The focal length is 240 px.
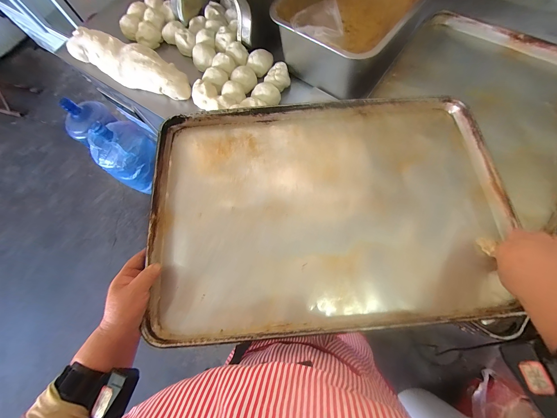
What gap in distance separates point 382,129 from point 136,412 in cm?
56.2

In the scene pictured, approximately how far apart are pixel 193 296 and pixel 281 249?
157mm

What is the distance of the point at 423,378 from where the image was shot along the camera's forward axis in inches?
41.60

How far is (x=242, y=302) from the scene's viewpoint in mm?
381

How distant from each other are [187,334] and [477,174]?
55.7 cm

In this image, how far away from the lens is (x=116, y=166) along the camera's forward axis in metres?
1.153

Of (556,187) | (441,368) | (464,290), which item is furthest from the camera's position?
(441,368)

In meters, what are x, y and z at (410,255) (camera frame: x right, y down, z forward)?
(0.221, 0.078, 0.405)

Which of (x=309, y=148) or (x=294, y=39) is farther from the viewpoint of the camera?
(x=294, y=39)

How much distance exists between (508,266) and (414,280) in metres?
0.118

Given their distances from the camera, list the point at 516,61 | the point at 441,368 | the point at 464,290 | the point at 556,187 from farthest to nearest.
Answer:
the point at 441,368, the point at 516,61, the point at 556,187, the point at 464,290

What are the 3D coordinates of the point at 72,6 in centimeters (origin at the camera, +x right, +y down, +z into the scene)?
(-99.3, -97.3, 116.0)

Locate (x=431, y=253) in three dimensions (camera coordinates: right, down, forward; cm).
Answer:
(25.7, 7.5, 40.4)

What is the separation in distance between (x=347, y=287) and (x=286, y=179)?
8.36 inches

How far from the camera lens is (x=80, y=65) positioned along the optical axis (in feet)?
2.556

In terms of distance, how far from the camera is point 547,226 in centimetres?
42.1

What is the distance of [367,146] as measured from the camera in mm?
468

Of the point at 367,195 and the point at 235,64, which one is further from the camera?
the point at 235,64

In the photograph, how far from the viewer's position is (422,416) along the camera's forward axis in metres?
0.806

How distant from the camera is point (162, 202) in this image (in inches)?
16.85

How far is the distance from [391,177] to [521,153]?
0.888 feet

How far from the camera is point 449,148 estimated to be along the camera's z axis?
1.511 feet
